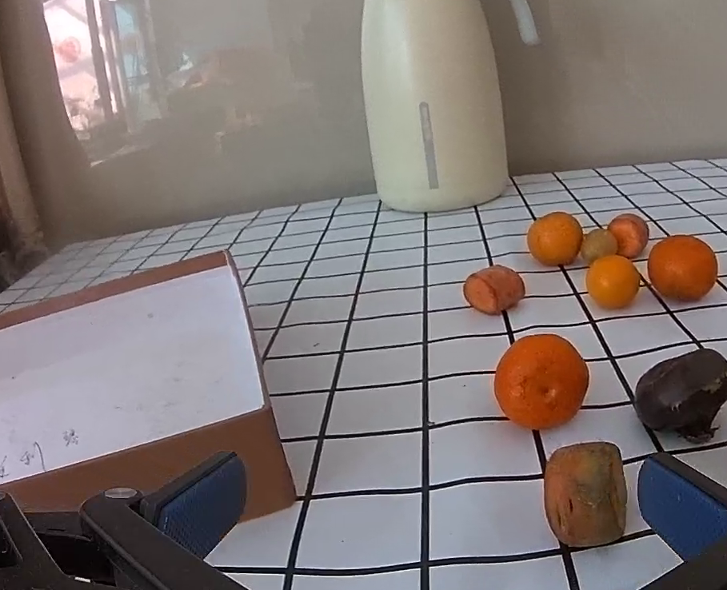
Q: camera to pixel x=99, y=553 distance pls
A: About 8.3cm.
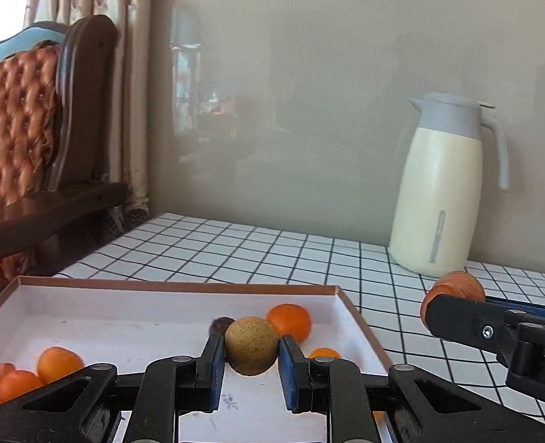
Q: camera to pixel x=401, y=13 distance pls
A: About 54.3cm.
